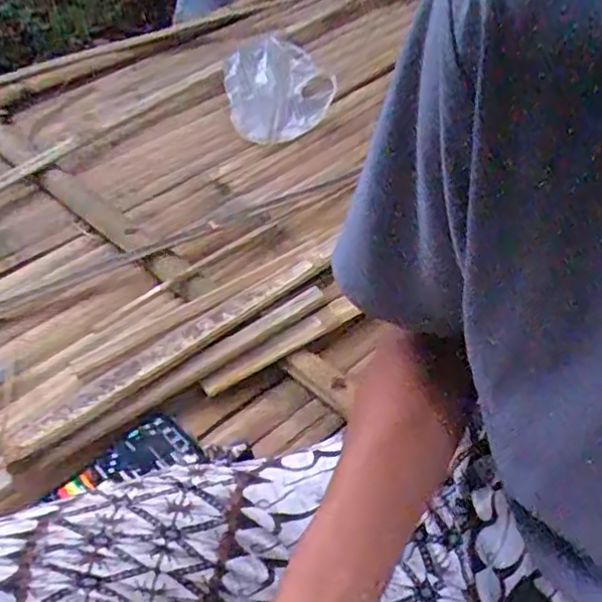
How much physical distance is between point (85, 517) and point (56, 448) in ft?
0.670

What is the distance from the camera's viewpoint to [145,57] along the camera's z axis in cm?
103.3

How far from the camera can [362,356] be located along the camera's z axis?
69.9cm

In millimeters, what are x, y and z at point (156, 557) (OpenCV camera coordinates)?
(-91, 161, 402)

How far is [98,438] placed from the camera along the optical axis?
0.612 m

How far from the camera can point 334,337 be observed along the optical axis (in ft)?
2.331

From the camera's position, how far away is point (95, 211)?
0.836 m

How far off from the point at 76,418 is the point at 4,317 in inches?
7.84

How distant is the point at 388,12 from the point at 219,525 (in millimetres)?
1018

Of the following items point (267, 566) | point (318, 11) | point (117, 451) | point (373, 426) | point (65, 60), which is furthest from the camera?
point (318, 11)

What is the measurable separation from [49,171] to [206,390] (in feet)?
1.401

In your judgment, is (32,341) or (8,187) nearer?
(32,341)

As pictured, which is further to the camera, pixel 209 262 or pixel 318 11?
pixel 318 11

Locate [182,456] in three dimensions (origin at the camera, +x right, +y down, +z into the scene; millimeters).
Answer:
(-115, 151, 620)

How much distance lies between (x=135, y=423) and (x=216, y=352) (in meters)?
0.110

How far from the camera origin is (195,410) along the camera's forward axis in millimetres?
649

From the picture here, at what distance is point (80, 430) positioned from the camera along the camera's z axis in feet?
1.996

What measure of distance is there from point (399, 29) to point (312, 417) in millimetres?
803

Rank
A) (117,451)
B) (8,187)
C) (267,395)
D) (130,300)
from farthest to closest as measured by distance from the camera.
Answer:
(8,187), (130,300), (267,395), (117,451)

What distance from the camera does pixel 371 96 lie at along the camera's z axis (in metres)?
1.002

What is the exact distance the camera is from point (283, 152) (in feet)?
3.069

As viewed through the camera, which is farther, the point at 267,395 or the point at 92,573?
the point at 267,395

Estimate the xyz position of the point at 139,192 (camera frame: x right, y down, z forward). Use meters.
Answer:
(-0.222, -0.148, 0.883)
